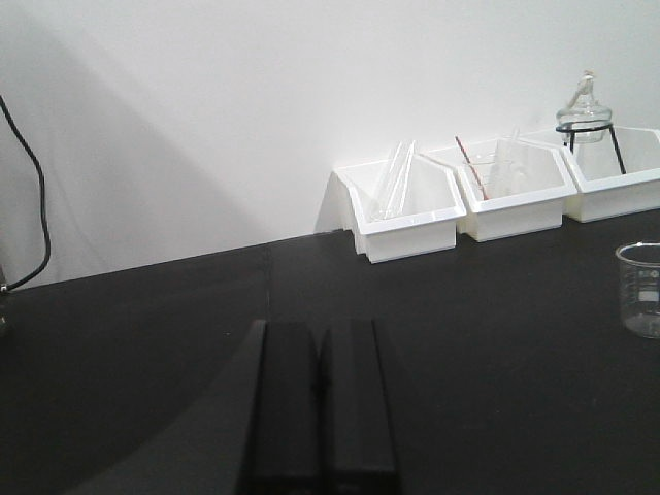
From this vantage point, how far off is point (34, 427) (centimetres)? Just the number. 48.6
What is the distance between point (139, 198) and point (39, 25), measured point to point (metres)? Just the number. 0.309
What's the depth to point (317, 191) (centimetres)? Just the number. 92.9
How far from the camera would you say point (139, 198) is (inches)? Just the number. 35.3
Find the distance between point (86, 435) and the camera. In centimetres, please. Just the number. 46.0
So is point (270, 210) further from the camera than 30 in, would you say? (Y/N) Y
